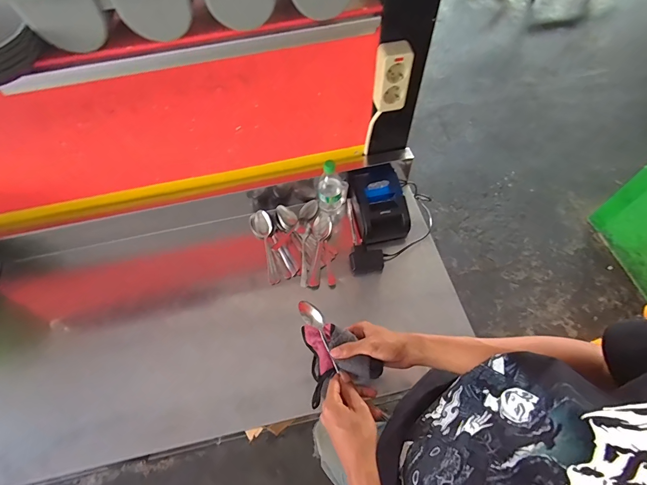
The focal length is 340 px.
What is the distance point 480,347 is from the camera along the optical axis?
0.476 meters

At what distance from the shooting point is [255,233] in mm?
811

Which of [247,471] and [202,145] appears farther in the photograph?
[247,471]

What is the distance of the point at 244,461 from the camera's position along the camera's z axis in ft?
4.213

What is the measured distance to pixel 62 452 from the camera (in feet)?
2.074

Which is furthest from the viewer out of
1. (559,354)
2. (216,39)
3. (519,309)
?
(519,309)

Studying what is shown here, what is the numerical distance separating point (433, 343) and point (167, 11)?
24.15 inches

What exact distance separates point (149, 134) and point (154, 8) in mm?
242

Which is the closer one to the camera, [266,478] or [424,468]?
[424,468]

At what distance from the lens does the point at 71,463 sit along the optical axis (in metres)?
0.626

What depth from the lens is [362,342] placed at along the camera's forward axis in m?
0.521

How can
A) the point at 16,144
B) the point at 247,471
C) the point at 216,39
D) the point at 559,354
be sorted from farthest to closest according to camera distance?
the point at 247,471 > the point at 16,144 > the point at 216,39 > the point at 559,354

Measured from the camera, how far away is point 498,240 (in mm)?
1767

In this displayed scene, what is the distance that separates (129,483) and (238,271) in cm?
107.5

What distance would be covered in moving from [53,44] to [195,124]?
22.5 cm

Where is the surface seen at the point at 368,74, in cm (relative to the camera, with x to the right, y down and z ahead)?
(8.4, -31.3, 62.8)

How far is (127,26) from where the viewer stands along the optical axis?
483 millimetres

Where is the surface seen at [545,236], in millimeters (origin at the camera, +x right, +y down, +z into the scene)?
(1165, -29, 1766)

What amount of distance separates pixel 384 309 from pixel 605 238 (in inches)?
67.30

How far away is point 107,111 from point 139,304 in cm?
45.1

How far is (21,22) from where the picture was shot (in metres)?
0.456

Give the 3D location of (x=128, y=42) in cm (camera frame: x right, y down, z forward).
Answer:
(-29.0, -29.8, 50.0)

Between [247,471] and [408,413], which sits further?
[247,471]
